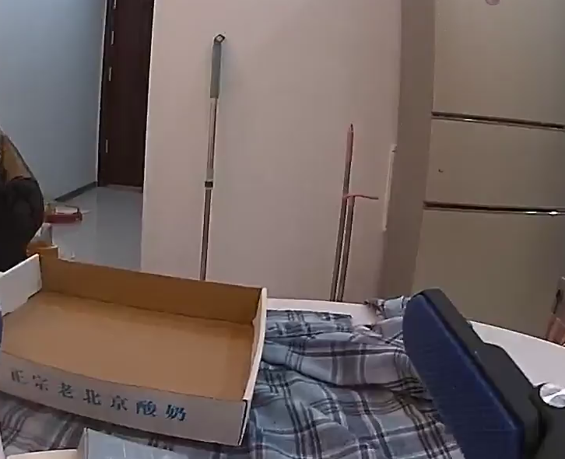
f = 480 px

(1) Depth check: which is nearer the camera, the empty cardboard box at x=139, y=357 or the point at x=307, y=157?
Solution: empty cardboard box at x=139, y=357
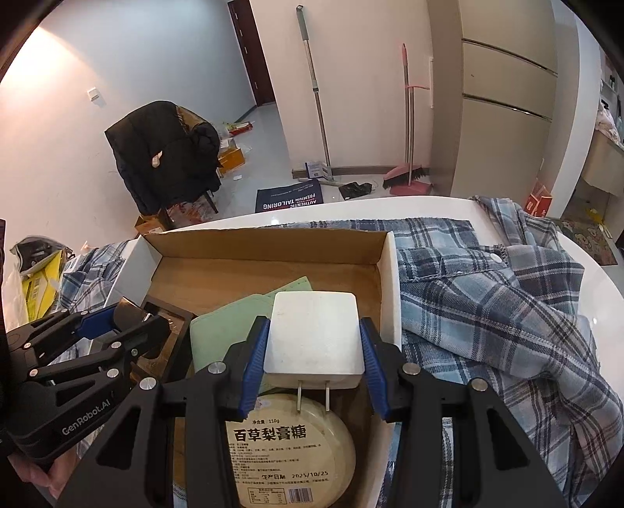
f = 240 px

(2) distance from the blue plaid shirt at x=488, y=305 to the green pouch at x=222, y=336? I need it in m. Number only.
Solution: 0.2
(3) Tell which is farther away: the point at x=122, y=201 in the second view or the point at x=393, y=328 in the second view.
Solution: point at x=122, y=201 in the second view
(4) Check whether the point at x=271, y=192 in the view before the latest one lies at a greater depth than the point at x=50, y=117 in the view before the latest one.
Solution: no
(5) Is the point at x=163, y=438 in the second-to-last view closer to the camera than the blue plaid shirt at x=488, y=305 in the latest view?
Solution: no
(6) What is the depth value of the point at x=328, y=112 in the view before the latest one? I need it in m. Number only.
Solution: 1.7
